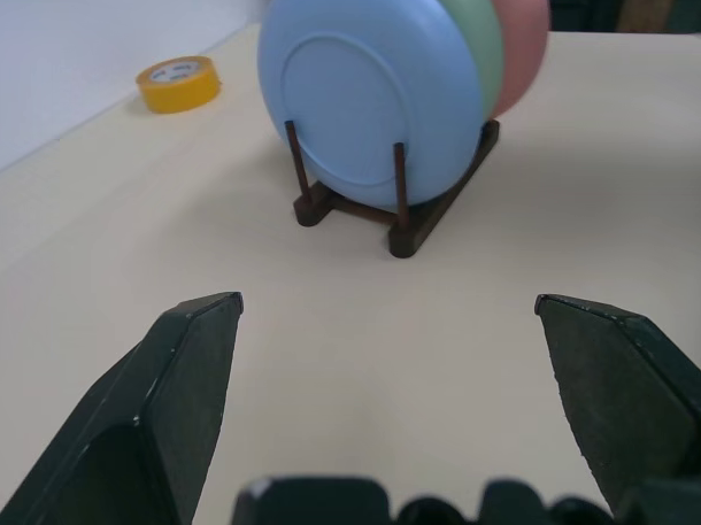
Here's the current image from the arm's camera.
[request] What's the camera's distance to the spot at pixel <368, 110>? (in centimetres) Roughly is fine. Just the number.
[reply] 29
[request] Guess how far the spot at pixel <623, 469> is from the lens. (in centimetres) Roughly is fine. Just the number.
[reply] 7
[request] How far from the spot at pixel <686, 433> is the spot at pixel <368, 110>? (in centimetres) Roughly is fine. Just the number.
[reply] 26
